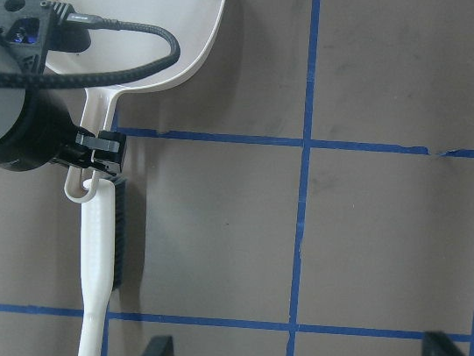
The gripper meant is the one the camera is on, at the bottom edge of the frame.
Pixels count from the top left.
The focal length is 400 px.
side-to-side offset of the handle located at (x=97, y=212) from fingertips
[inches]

8.1 inches left

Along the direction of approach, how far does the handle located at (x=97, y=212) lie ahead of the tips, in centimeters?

30.7 centimeters

